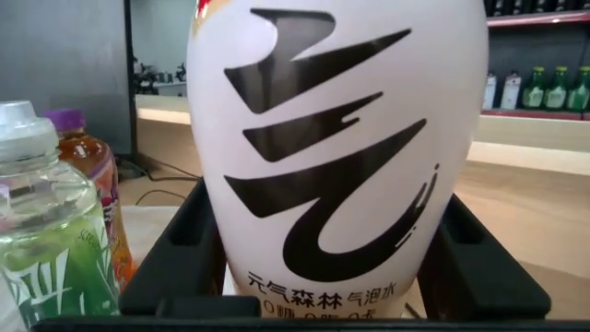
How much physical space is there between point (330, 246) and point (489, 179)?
367mm

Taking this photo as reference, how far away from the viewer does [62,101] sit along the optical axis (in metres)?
0.52

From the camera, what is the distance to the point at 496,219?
0.37 meters

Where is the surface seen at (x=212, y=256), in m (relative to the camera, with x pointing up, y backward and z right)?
(-0.024, -0.081, -0.022)

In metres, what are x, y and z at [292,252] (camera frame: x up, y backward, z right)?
(-0.020, -0.070, 0.000)

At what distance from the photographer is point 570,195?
1.055 feet

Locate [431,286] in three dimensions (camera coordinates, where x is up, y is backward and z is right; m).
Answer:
(-0.034, -0.087, 0.039)

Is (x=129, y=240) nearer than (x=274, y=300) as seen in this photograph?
No

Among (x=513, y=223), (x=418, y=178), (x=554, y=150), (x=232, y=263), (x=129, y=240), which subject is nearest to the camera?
(x=418, y=178)

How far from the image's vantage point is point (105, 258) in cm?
22.6

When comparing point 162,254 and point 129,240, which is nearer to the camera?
point 162,254

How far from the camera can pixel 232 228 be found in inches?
2.96

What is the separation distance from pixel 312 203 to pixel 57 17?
63.9 centimetres

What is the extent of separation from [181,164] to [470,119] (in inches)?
24.61

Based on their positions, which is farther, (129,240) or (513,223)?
(513,223)

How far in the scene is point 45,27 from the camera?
0.51m

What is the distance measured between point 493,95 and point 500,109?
0.08 meters

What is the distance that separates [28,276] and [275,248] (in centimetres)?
20.3

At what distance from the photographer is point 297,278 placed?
0.07 m

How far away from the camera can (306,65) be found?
0.05 metres

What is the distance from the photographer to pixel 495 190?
14.14 inches

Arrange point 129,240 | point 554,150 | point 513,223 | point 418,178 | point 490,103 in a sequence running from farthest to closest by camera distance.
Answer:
point 490,103
point 513,223
point 129,240
point 554,150
point 418,178

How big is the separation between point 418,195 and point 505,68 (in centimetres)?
185.0
